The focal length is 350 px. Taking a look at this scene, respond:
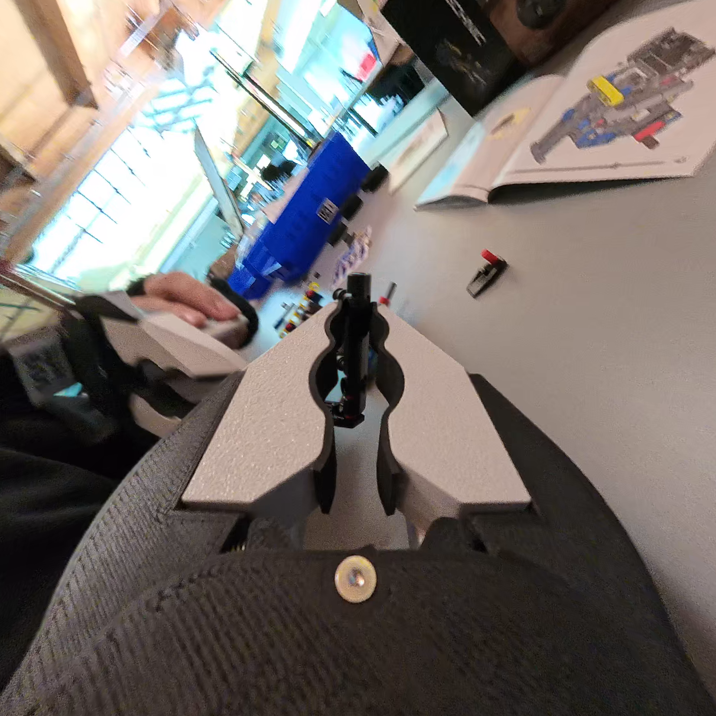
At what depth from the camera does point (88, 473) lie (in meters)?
0.327

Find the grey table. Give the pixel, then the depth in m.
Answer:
[615,325], 0.134 m

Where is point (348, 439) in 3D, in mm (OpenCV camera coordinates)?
(-7, 54, 245)

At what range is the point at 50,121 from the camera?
13.330 ft

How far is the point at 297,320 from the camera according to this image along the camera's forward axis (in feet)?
0.935

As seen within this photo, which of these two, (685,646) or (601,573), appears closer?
(601,573)

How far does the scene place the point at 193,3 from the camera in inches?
180.99

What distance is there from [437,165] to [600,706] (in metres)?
0.444

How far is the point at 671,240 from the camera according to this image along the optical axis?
0.132m

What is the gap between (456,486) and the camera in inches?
2.68

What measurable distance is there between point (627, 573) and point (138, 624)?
0.232 ft

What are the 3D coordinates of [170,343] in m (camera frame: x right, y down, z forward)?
(-0.089, -0.008, 0.164)

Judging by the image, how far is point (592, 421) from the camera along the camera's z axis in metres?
0.124

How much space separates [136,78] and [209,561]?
259.32 inches

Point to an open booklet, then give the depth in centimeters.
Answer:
[606, 122], 17.8 centimeters

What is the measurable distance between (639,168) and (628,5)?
0.659ft

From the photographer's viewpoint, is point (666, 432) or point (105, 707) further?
point (666, 432)

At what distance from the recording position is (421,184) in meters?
0.402

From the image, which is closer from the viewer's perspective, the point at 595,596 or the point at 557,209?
the point at 595,596
